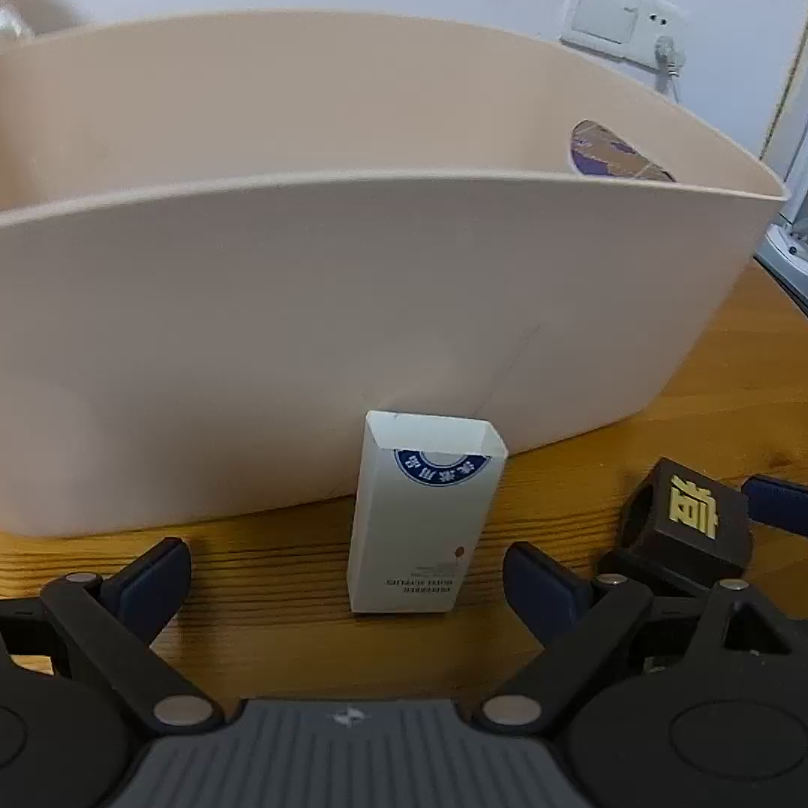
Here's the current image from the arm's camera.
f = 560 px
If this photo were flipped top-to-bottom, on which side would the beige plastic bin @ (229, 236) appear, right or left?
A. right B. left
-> B
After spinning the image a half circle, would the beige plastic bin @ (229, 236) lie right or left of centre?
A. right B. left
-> A
